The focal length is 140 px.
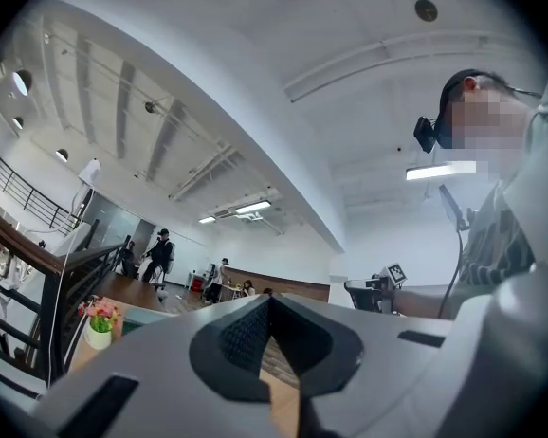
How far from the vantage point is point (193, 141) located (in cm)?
275.8

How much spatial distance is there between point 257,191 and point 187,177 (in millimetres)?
2267

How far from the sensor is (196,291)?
515.4cm

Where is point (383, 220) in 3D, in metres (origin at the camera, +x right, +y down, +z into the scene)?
(2.394, 0.022, 2.733)

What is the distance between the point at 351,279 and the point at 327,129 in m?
2.848

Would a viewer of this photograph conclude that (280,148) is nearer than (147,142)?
Yes

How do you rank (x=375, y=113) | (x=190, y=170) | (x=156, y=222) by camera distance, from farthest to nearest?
(x=156, y=222), (x=190, y=170), (x=375, y=113)

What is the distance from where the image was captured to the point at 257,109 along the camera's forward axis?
108.9 centimetres

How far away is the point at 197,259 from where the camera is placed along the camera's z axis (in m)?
5.836

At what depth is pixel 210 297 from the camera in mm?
4344

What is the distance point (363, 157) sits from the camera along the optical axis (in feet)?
7.324

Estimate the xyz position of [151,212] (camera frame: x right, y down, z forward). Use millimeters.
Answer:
(-5136, -284, 4834)

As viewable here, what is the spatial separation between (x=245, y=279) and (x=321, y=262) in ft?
8.834

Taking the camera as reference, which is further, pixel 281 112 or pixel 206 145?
pixel 206 145

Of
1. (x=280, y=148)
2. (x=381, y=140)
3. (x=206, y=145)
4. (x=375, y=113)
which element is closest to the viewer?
(x=280, y=148)

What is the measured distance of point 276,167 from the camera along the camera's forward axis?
3.914ft

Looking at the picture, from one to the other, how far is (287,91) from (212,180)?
3.059 m

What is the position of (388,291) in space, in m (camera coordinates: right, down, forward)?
(0.343, 0.213, 0.337)

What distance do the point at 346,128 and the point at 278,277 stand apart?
379.7 centimetres

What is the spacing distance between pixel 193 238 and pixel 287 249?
447.0cm

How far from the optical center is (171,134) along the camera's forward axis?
2.613m

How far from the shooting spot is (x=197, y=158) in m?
3.211
